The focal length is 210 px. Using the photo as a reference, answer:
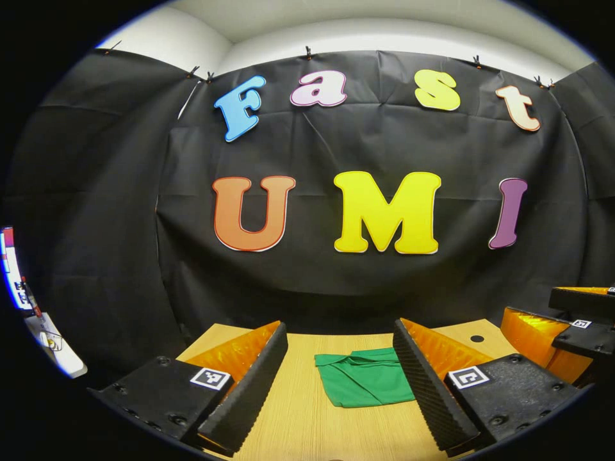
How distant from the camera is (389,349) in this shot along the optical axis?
1.631 feet

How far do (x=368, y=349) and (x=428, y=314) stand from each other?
10.65 inches

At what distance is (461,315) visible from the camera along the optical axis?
56.5cm

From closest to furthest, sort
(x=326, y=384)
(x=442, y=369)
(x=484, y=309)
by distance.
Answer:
(x=442, y=369) < (x=326, y=384) < (x=484, y=309)

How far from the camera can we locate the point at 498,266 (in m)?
0.512

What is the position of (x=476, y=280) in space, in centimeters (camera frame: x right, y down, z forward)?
(60.1, 20.9, 53.7)

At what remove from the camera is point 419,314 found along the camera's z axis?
58.5cm

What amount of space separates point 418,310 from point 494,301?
1.186ft

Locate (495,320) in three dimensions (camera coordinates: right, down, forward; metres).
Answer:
(0.750, 0.434, 0.496)

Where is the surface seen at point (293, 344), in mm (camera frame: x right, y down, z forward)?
(-61, 405, 555)

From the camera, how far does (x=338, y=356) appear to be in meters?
0.484

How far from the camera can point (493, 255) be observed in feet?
1.679

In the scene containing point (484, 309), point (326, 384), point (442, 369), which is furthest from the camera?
point (484, 309)

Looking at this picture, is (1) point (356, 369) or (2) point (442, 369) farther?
(1) point (356, 369)

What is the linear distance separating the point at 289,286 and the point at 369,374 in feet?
1.274

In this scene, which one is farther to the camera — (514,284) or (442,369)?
(514,284)

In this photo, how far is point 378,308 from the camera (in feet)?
1.989

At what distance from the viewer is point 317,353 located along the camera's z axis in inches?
19.87

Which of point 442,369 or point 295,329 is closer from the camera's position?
point 442,369

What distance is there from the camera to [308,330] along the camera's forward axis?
65.1 cm

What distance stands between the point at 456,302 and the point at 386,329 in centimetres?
28.7

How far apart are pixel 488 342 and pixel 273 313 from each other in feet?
2.486

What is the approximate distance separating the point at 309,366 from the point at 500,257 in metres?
0.787
